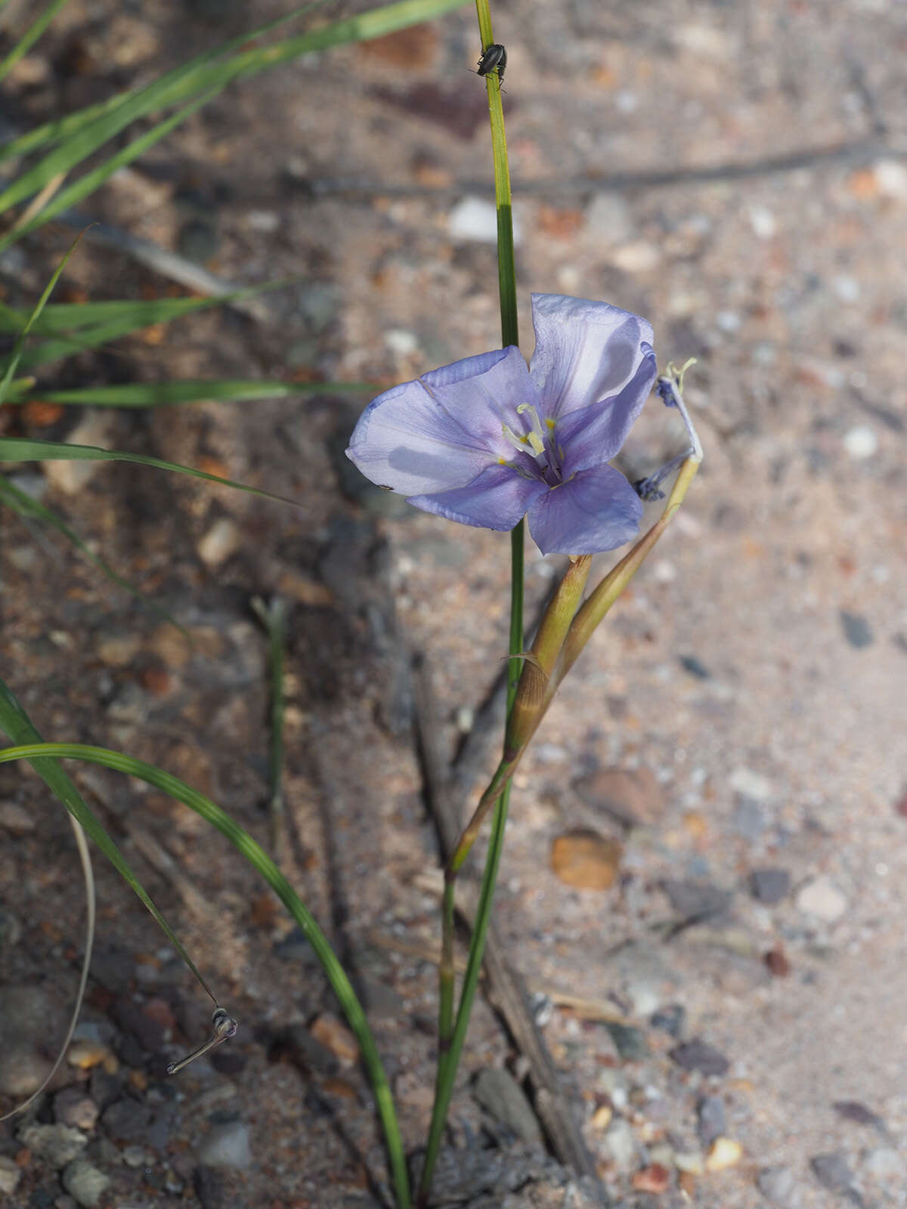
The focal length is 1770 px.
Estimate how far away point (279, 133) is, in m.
0.414
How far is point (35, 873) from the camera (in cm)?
27.7
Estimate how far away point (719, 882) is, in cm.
31.5
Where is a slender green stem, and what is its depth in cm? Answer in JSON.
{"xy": [276, 737], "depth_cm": 30.2}
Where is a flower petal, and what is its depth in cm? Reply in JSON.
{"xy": [443, 425], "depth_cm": 21.1}
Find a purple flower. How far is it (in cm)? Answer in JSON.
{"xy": [523, 429], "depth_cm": 21.6}
